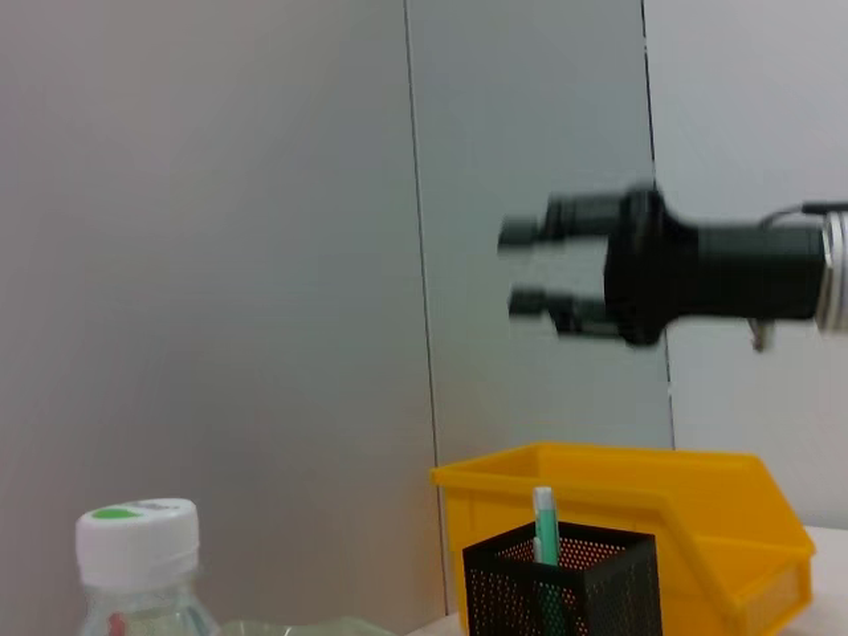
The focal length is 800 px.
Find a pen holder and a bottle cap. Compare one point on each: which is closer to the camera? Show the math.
Pen holder: pixel (602, 590), depth ≈ 37.6 cm
Bottle cap: pixel (137, 546), depth ≈ 21.1 cm
Depths: 21.1 < 37.6
Closer: bottle cap
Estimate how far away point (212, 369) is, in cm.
49.4
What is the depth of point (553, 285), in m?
0.769
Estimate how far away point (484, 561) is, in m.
0.402
